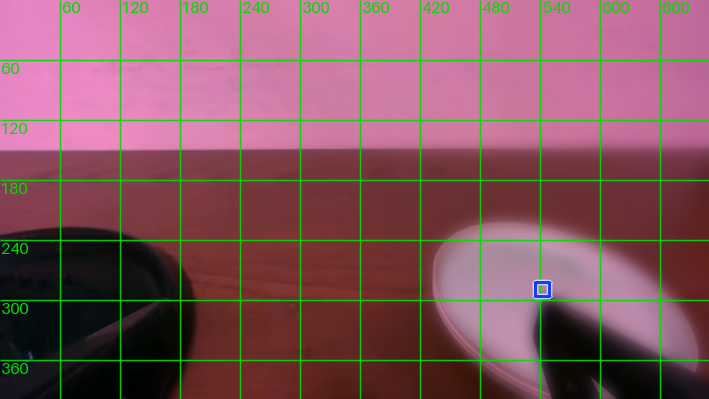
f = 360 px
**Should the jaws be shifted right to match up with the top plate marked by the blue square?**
Yes.

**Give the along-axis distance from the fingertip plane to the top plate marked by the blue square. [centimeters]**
18.7

